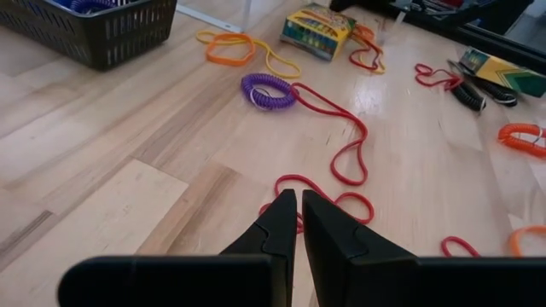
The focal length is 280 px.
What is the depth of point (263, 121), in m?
0.235
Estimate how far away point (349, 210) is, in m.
0.192
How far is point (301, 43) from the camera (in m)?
0.347
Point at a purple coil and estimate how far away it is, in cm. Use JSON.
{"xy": [268, 102], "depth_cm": 24.3}
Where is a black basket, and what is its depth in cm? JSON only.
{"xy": [103, 37], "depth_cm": 20.6}
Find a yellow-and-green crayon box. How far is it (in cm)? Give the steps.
Position in the image: (317, 30)
Edge pixels: (287, 16), (344, 41)
Size in the image = √((344 - 287)² + (41 - 16)²) = 62 px
Actual size ≈ 7.8 cm
Depth = focal length × actual size / size in the image = 280 × 7.8 / 62 = 35.2 cm
